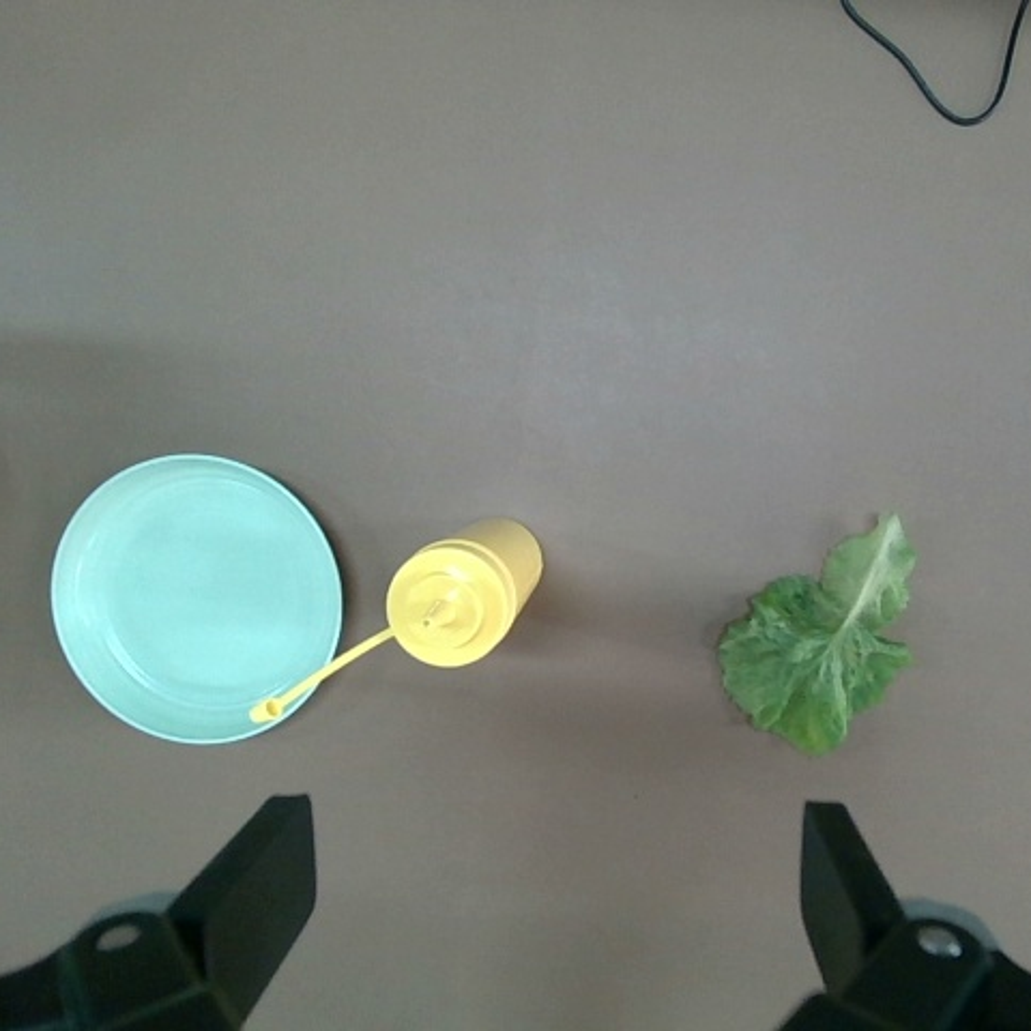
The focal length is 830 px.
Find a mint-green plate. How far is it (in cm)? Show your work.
Pixel: (198, 602)
Edge pixels: (105, 705), (282, 488)
Size in the image = sqrt((282 - 105)^2 + (705 - 488)^2) = 280 px
Actual size ≈ 19.5 cm
Distance from the camera = focal length * actual size / size in the image = 830 * 19.5 / 280 = 57.8 cm
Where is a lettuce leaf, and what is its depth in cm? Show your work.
Pixel: (810, 664)
Edge pixels: (749, 719), (912, 548)
Size in the image = sqrt((912 - 749)^2 + (719 - 548)^2) = 236 px
Actual size ≈ 16.3 cm
Distance from the camera = focal length * actual size / size in the image = 830 * 16.3 / 236 = 57.3 cm
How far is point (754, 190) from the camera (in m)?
0.56
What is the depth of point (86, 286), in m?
0.57
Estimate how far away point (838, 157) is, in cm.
55.5
